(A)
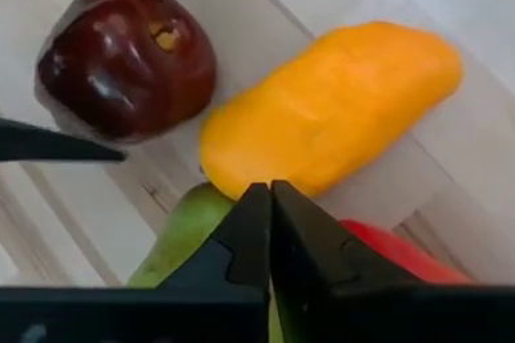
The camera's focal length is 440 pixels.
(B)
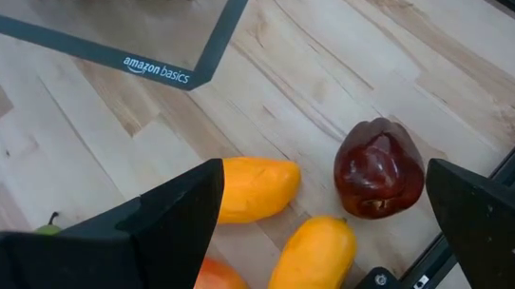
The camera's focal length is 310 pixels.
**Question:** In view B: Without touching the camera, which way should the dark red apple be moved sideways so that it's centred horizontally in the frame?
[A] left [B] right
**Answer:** [A] left

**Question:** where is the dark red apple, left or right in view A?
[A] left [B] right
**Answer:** [A] left

